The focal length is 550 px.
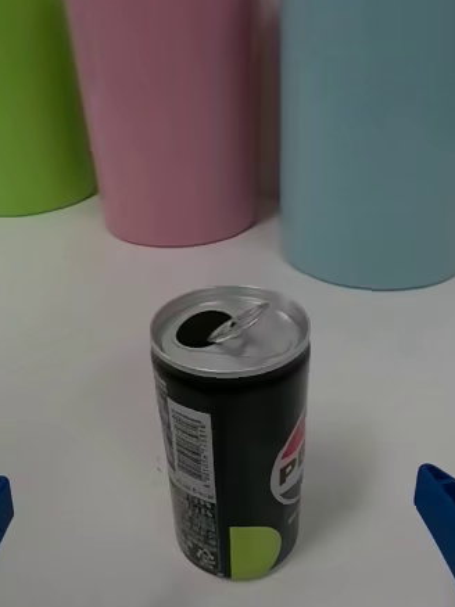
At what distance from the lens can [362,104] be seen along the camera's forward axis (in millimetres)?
342

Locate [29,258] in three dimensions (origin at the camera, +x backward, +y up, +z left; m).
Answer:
(-0.466, 0.039, 0.170)

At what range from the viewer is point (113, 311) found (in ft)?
1.27

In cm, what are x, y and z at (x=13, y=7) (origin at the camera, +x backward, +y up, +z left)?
(-47.0, 25.3, 18.3)

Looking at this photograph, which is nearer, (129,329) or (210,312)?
(210,312)

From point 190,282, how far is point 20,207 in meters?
0.24

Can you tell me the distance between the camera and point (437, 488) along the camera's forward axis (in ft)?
0.43

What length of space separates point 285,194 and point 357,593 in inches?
11.62

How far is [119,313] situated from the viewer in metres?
0.38

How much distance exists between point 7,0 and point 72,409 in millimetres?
373

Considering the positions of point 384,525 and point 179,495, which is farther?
point 384,525

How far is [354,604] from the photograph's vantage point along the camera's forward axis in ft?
0.64

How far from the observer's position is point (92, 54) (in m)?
0.41

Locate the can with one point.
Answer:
(230, 434)

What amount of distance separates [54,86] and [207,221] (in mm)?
203

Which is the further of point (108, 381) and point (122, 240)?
point (122, 240)

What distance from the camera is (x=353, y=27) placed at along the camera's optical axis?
1.060 feet

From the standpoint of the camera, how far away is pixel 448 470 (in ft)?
0.82
